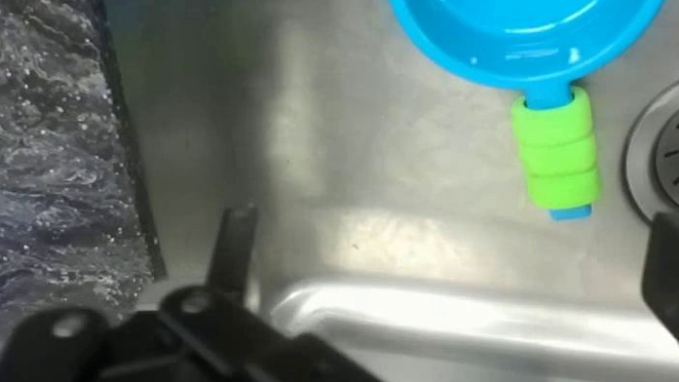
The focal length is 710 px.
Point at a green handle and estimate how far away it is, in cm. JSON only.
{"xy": [556, 143], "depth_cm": 34.4}
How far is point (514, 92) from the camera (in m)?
0.377
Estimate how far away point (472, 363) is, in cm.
44.0
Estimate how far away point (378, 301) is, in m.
0.464
